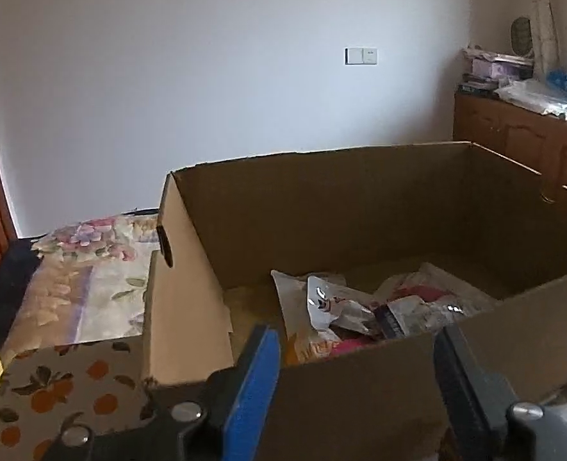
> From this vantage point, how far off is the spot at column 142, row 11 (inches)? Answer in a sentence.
The spot at column 142, row 11 sits 60.6in from the camera.
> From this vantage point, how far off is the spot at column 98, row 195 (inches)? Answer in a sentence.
The spot at column 98, row 195 sits 73.8in from the camera.
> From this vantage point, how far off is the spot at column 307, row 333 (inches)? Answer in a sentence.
The spot at column 307, row 333 sits 11.4in from the camera.
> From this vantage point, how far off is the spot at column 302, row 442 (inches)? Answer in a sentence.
The spot at column 302, row 442 sits 6.0in from the camera.
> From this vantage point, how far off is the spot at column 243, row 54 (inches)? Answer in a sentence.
The spot at column 243, row 54 sits 68.4in from the camera.
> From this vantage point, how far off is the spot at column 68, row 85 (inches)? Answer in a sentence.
The spot at column 68, row 85 sits 63.1in from the camera.
